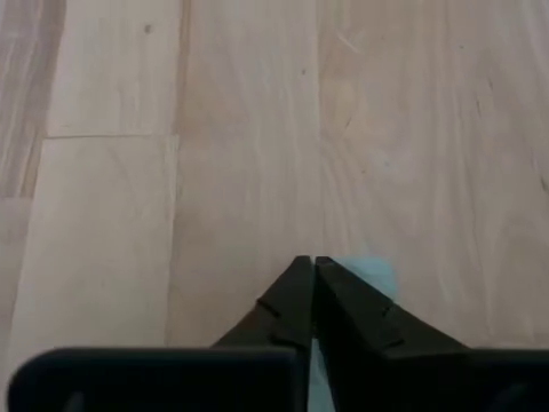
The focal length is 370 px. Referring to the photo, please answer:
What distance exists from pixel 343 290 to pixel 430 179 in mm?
47

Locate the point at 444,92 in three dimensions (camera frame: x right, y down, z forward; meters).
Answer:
(0.052, -0.035, 0.113)

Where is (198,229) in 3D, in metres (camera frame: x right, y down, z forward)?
(-0.021, 0.007, 0.104)

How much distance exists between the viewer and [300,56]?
11.6 centimetres

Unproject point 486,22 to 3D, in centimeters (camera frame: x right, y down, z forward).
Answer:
(6.8, -5.8, 11.8)

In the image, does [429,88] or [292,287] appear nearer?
[292,287]

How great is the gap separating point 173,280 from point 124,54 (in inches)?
2.86

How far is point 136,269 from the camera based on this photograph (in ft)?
0.332

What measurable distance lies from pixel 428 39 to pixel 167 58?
0.082m

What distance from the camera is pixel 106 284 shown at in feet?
0.328

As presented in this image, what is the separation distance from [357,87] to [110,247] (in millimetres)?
86

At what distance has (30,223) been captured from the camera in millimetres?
104

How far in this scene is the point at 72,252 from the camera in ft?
0.336

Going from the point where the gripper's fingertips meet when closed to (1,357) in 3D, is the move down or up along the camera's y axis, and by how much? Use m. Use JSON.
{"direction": "down", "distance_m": 0.020}

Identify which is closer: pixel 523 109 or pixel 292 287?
pixel 292 287

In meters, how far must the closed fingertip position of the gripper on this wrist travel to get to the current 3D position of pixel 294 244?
0.012

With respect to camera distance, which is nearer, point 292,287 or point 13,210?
point 292,287

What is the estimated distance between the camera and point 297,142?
0.110 meters

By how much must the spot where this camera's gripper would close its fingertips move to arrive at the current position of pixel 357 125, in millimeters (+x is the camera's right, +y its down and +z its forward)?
(14, -43, 2)

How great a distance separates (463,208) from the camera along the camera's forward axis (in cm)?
10.5

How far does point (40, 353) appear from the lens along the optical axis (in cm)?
9.5

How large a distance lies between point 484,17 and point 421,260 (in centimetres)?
8.1

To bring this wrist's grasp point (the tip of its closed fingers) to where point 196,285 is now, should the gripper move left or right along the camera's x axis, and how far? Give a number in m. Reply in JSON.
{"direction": "left", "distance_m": 0.032}

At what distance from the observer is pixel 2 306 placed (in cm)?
9.9

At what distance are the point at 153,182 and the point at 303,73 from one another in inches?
2.20
